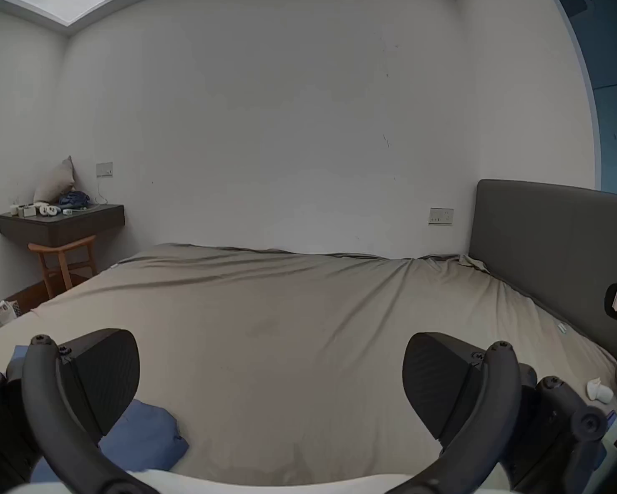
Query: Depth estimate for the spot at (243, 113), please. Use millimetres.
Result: Approx. 1099 millimetres
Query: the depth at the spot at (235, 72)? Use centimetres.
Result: Approx. 102.3 centimetres
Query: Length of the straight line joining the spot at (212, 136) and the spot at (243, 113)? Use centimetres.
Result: Approx. 21.8 centimetres
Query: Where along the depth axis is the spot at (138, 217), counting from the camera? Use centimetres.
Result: Approx. 124.8 centimetres
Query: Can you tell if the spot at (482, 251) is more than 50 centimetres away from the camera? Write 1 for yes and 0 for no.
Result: 1
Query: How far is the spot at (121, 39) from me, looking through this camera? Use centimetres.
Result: Approx. 84.7 centimetres
